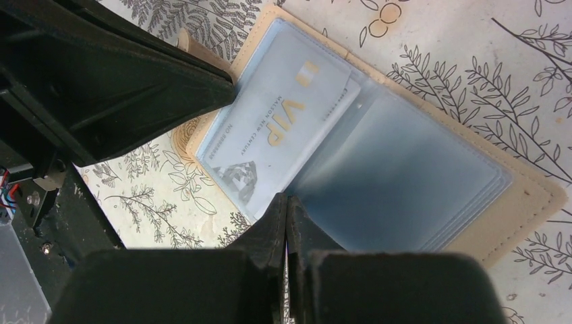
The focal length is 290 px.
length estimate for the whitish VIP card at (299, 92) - 92 mm.
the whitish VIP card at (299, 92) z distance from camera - 145 mm.
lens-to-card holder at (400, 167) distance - 124 mm.
